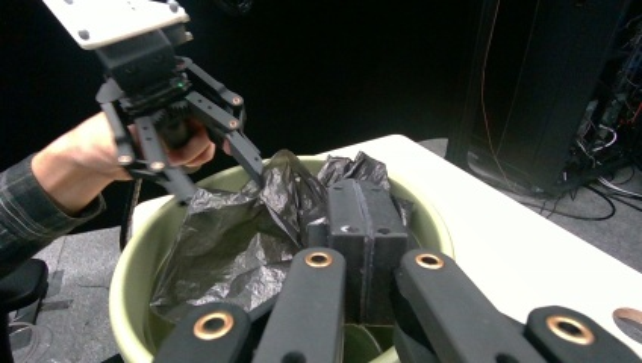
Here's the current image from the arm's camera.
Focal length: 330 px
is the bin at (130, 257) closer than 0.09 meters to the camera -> no
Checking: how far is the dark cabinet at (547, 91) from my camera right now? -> 1.41 meters
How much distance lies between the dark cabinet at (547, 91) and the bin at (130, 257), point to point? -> 1.69 meters
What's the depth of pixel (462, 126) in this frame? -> 1.64 meters
